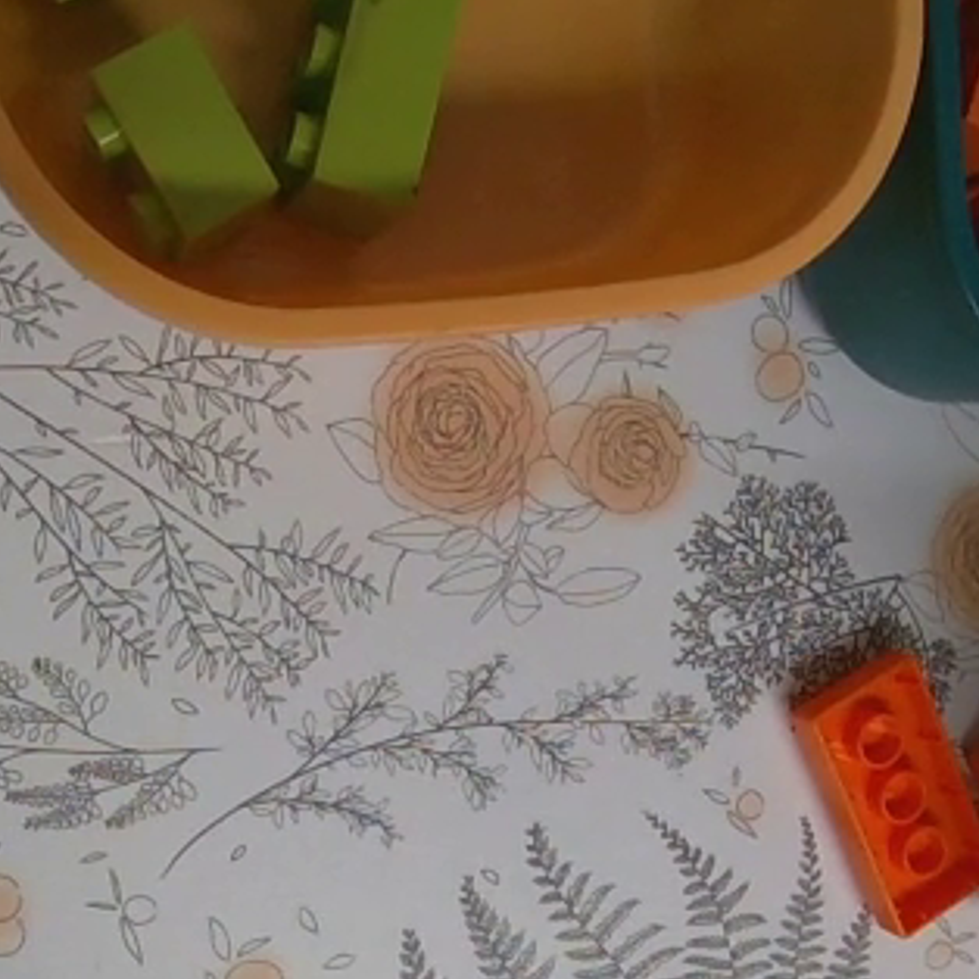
For the part of the orange bowl located at (681, 85) to be deleted by the crop, which half of the frame should be trimmed off, left or right?
(A) right
(B) left
(A)
Is the strip of image to the left of the orange bowl located at (681, 85) wider than the strip to its right?
(A) yes
(B) no
(A)
